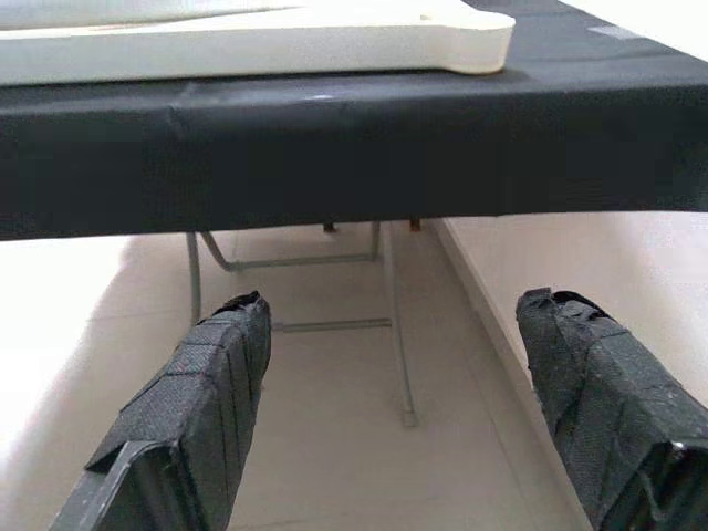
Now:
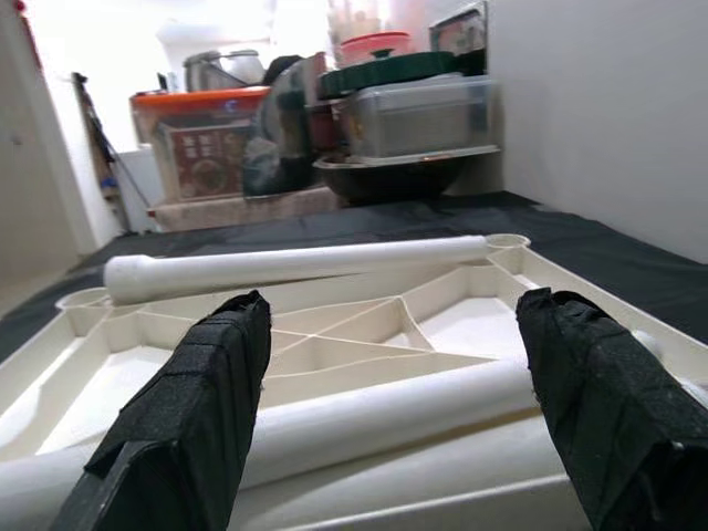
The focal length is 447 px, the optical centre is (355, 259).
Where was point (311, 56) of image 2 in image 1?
out of view
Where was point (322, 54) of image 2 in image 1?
out of view
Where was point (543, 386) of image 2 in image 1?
on the gripper
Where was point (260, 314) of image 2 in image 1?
on the gripper
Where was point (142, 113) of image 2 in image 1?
out of view
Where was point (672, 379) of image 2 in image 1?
on the gripper
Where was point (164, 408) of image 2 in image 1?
on the gripper
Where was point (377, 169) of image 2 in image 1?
out of view
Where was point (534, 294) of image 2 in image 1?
on the gripper
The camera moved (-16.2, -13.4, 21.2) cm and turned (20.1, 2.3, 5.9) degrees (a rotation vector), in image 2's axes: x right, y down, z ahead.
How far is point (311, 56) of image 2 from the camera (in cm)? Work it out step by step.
Match in image 1: out of view, so can't triangulate
Estimated depth ≈ 127.7 cm
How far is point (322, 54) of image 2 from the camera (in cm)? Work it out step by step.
Match in image 1: out of view, so can't triangulate
Estimated depth ≈ 130.7 cm
